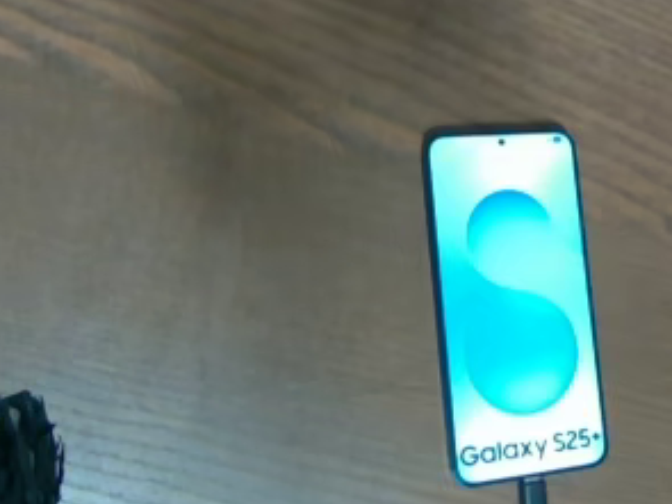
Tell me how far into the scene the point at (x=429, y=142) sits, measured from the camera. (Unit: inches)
I'd say 13.4 in.

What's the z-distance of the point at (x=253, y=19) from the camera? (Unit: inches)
13.1 in.

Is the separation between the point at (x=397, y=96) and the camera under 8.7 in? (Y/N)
N

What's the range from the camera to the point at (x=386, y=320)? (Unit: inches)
13.1 in or so.

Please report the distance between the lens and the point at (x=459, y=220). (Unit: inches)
Around 13.1 in.

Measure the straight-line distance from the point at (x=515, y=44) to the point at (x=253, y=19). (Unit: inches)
I'd say 5.0 in.

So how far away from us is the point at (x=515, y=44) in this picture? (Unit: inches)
Around 13.9 in.

